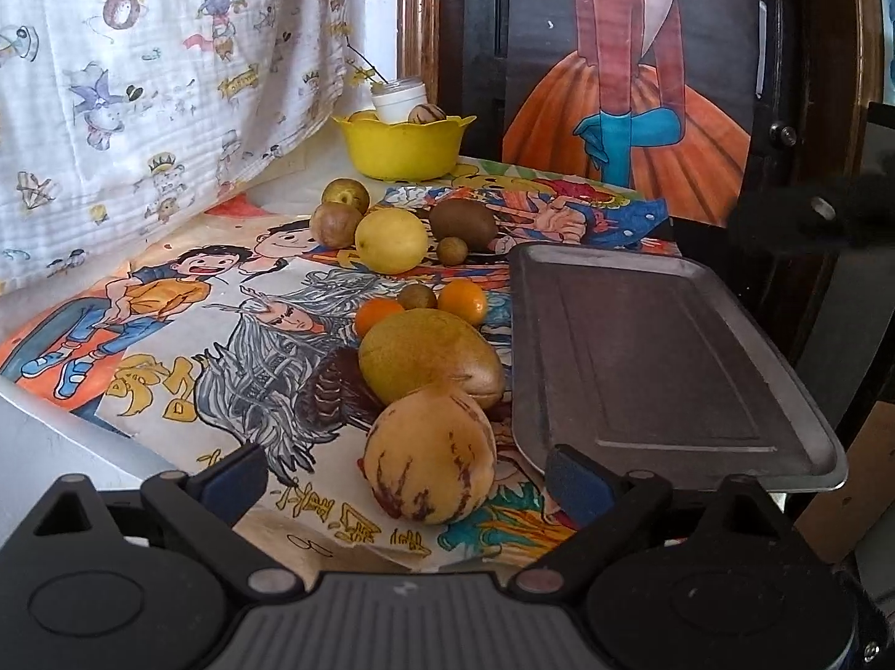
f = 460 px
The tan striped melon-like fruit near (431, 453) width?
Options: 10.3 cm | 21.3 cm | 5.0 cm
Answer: 5.0 cm
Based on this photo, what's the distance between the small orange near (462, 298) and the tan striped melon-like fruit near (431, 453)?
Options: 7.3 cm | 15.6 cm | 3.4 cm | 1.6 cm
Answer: 15.6 cm
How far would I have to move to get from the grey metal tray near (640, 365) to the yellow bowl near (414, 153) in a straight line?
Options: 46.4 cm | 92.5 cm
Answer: 46.4 cm
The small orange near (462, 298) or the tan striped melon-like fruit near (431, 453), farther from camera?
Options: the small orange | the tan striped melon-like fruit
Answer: the small orange
